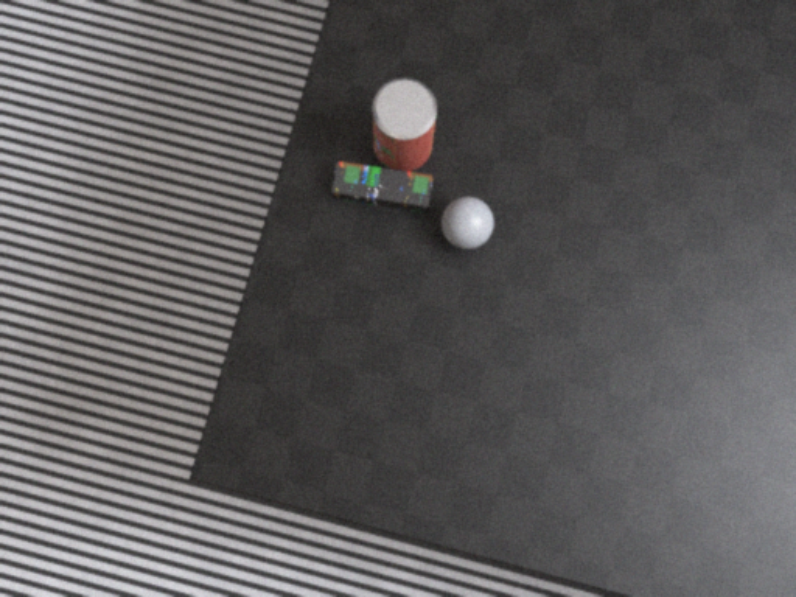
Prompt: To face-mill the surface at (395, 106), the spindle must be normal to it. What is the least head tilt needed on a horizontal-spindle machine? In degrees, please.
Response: approximately 90°

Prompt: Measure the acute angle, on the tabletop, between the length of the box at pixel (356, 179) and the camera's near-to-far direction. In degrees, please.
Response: approximately 85°

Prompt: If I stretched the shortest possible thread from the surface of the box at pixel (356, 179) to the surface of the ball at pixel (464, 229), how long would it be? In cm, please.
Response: approximately 2 cm

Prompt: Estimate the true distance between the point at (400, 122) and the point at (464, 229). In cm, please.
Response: approximately 14 cm

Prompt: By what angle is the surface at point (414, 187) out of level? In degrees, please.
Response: approximately 0°

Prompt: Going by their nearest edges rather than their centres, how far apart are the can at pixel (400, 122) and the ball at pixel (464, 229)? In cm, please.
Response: approximately 6 cm

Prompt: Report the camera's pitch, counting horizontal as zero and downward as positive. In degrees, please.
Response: approximately 80°

